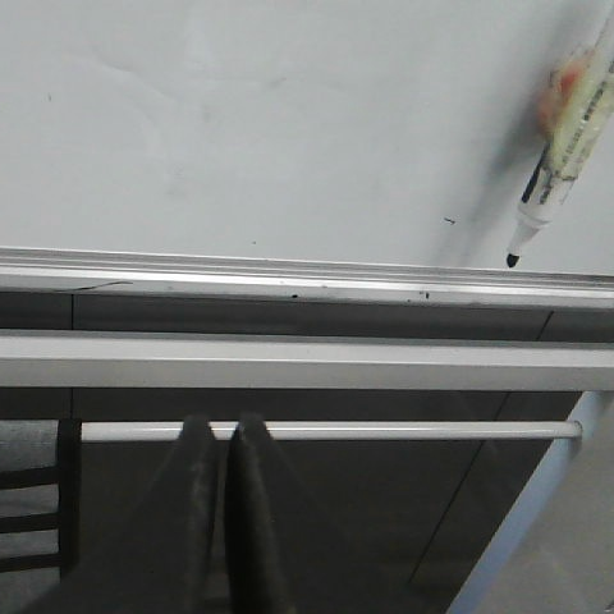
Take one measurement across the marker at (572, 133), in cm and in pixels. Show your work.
Actual span: about 2.4 cm
Endpoints: (538, 115), (593, 145)
Span in the image = sqrt((593 - 538)^2 + (145 - 115)^2) = 63 px
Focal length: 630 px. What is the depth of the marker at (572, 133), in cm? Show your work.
Depth = focal length * actual span / span in the image = 630 * 2.4 / 63 = 24.0 cm
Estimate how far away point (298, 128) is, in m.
0.243
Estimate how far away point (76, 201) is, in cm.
24.9
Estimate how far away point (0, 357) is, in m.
0.282
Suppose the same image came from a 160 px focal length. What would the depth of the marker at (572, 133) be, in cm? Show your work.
Depth = focal length * actual span / span in the image = 160 * 2.4 / 63 = 6.1 cm
